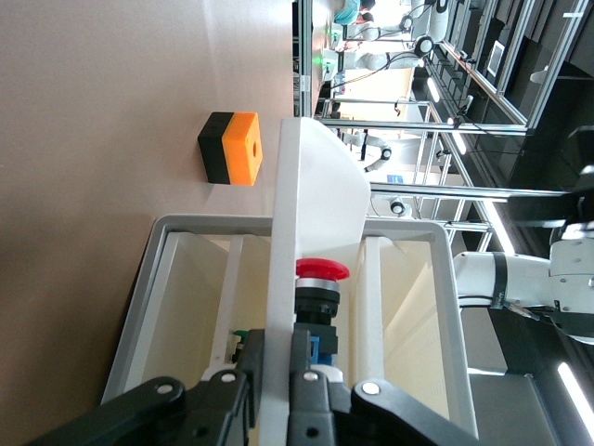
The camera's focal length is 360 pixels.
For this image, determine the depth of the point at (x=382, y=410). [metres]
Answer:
About 0.101m
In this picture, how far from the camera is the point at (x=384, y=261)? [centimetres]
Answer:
About 37.6cm
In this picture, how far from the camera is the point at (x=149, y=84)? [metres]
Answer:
About 0.341m
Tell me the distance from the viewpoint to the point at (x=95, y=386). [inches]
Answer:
About 11.3in
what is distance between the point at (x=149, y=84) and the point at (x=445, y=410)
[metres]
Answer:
About 0.389m
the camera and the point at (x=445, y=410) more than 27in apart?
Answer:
No
